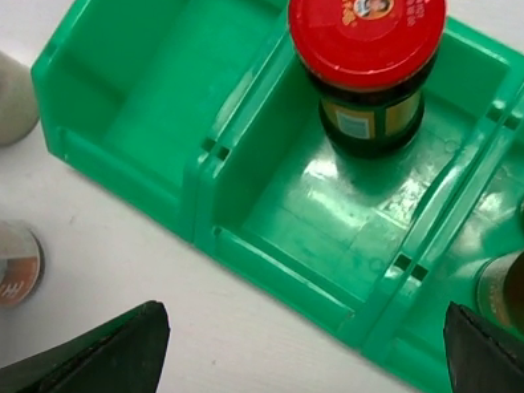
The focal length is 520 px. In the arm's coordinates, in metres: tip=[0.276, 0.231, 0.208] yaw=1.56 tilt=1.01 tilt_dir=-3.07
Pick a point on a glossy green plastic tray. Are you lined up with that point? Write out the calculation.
Glossy green plastic tray: pixel (134, 85)
Going straight down, the gripper lands at: (350, 317)
Offset right in the picture: about -0.156 m
Offset up in the picture: about 0.161 m
Picture right, in the arm's axes = (cos(yaw), sin(yaw)) = (cos(1.56), sin(1.56)) = (0.011, 1.000)
Picture up, in the arm's axes = (-sin(yaw), cos(yaw)) = (-1.000, 0.011)
Move = offset right * picture right + offset up * picture up = -0.156 * (0.011, 1.000) + 0.161 * (-1.000, 0.011) = (-0.163, -0.154) m
Goal = tip + move = (0.276, 0.231) + (-0.163, -0.154) = (0.113, 0.077) m
Distance to move = sqrt((-0.163)^2 + (-0.154)^2) = 0.224 m
Lined up (within 0.02 m)? 0.224 >= 0.02, so no
